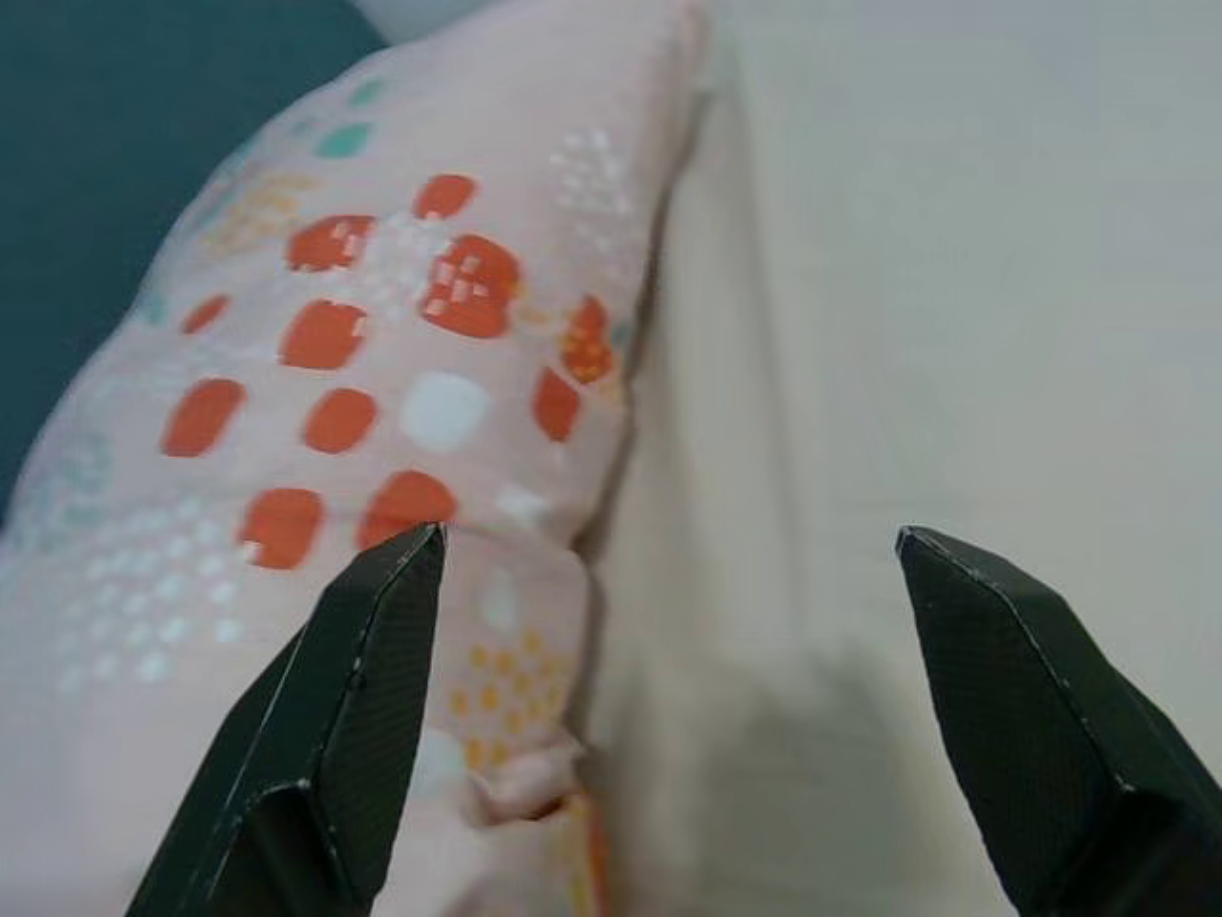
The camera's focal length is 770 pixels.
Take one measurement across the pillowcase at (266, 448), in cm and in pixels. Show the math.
Actual span ≈ 20.6 cm
Endpoints: (50, 423), (600, 489)
Span in the image = √((600 - 50)² + (489 - 423)²) = 554 px
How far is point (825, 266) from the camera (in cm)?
36.5
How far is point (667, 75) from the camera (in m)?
0.439
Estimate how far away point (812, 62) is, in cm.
48.3
